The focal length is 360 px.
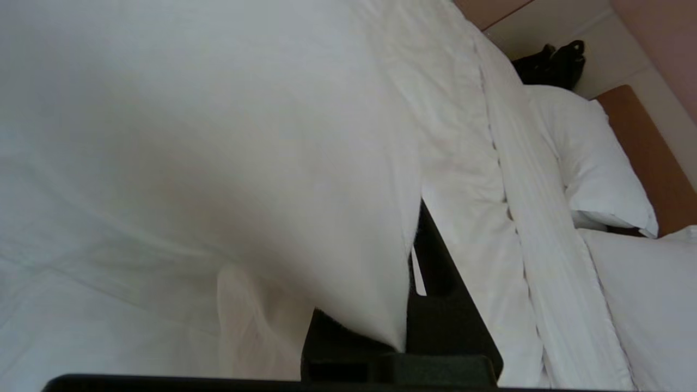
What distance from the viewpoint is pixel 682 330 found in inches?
44.43

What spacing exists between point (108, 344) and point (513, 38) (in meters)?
3.172

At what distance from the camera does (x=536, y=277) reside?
36.13 inches

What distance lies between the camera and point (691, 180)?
163.9 centimetres

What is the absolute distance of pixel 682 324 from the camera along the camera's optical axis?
3.756 ft

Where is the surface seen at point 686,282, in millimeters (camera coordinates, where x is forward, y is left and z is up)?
(1258, -1220, -285)

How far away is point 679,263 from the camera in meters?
1.314

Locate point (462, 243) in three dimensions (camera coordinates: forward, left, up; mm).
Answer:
(738, -241, -85)

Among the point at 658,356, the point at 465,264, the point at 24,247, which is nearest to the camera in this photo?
the point at 24,247

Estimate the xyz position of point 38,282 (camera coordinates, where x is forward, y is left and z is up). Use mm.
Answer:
(313, 272, -70)

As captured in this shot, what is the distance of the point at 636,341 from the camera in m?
1.164

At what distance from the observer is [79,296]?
325 mm

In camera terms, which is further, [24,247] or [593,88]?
[593,88]

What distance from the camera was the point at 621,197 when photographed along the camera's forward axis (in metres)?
1.469

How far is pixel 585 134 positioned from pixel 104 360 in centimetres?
193.1

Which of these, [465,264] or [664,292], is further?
[664,292]

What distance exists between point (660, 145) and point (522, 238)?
142.2 cm

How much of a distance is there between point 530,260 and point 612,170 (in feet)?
2.976

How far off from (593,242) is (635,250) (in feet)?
0.462

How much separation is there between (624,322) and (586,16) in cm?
230.9

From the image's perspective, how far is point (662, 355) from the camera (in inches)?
43.23

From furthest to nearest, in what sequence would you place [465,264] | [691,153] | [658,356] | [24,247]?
[691,153] → [658,356] → [465,264] → [24,247]

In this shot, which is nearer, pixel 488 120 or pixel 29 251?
pixel 29 251
